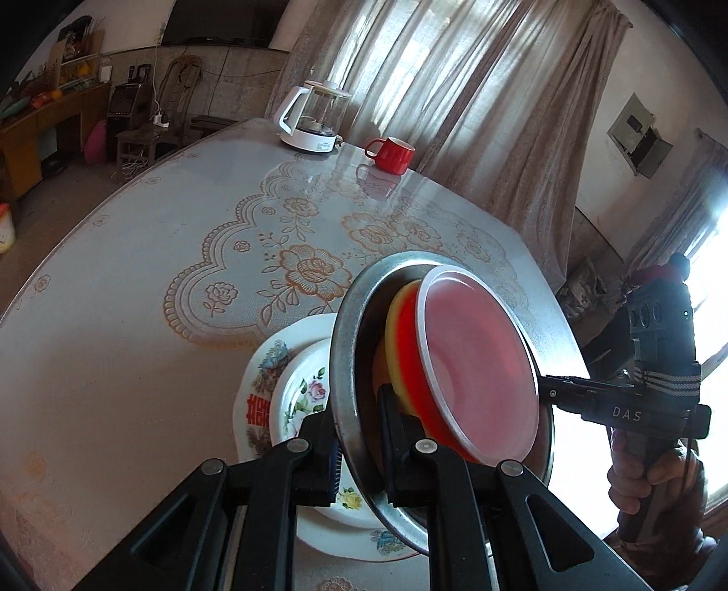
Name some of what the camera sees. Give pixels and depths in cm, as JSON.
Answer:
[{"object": "red mug", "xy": [391, 152], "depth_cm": 62.7}, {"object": "steel bowl", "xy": [352, 363], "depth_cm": 10.5}, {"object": "table", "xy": [137, 273], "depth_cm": 22.1}, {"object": "yellow-and-red bowl", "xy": [401, 328], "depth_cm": 11.8}]

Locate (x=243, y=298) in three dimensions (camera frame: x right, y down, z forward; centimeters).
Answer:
(-11.9, -1.9, 26.2)

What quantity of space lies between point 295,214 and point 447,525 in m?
0.41

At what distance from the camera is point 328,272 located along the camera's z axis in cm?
33.5

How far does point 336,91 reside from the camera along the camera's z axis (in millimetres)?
454

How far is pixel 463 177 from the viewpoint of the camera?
1613 millimetres

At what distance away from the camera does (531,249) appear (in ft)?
5.48

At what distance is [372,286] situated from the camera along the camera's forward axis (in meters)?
0.13

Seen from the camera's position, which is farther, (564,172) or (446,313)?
(564,172)

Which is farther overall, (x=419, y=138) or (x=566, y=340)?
(x=419, y=138)

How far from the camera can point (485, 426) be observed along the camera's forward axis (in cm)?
16.0

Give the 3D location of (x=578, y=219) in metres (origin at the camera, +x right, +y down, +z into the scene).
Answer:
(1.968, -0.892, 1.862)

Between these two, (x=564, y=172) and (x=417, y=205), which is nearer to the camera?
(x=417, y=205)

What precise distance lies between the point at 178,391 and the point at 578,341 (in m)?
2.94

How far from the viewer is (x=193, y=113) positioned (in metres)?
1.40

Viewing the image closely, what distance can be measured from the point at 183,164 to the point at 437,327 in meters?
0.50

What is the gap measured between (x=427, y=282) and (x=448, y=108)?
1.86 m

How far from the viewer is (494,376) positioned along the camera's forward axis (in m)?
0.18
